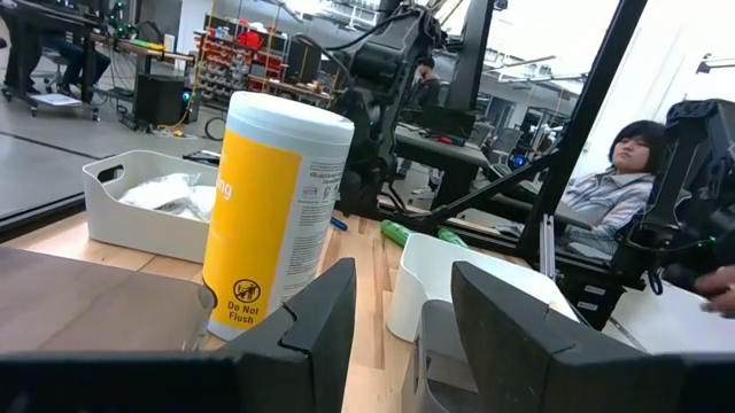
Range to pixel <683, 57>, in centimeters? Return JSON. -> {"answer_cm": 316.3}
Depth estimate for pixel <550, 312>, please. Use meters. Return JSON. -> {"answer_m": 0.072}
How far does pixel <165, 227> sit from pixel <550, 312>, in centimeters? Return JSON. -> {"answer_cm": 42.5}
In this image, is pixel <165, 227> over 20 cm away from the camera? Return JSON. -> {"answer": true}
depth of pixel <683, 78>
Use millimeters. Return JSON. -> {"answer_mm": 3179}
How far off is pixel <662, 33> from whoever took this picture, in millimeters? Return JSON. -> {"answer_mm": 3220}
